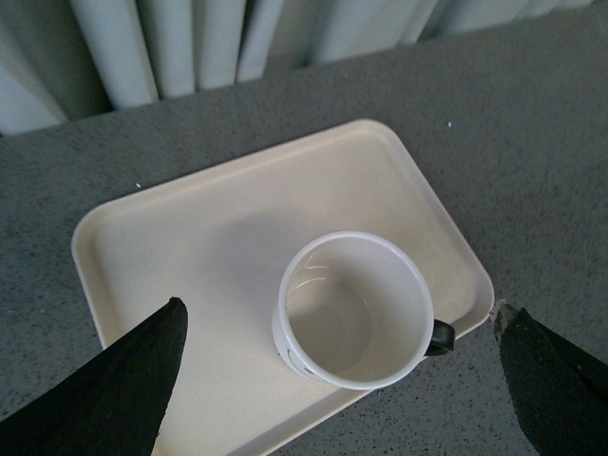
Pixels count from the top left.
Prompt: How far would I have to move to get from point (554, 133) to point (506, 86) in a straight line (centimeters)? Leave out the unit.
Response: 8.0

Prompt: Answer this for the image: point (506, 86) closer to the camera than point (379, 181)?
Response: no

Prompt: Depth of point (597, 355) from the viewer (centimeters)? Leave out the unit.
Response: 33.6

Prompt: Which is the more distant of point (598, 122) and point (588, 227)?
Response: point (598, 122)

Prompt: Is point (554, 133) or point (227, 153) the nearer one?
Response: point (227, 153)

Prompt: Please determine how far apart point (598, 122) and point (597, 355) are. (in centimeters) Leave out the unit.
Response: 30.1

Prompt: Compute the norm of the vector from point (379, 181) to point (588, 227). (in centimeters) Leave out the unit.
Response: 23.1

